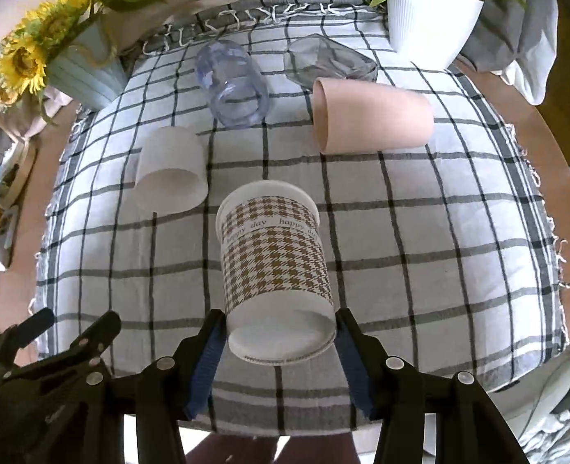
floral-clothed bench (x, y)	Not in this picture
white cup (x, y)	(171, 172)
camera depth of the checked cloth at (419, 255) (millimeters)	202
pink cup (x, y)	(374, 117)
